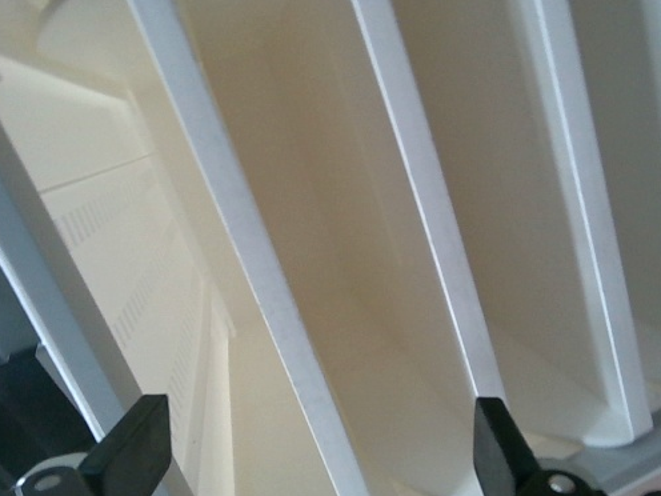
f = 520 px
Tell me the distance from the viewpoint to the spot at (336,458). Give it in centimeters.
Roughly 20.3 cm from the viewpoint.
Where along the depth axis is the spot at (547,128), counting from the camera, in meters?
0.218 m, roughly.
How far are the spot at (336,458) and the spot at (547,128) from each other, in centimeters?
It's about 16.2 cm.
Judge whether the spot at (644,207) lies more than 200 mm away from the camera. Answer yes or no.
Yes.
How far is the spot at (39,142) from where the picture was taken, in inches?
7.8 in or so.
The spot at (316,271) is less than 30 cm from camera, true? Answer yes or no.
No.
